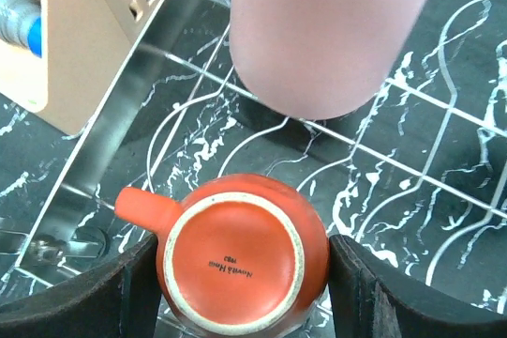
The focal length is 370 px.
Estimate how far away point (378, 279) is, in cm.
9.3
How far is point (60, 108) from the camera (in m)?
0.205
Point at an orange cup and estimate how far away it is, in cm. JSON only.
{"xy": [243, 254], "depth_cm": 10.6}
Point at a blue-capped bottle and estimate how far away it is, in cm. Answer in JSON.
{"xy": [7, 12], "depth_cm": 21.4}
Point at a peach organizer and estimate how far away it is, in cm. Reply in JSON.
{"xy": [96, 12], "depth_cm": 19.0}
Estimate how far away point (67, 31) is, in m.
0.179
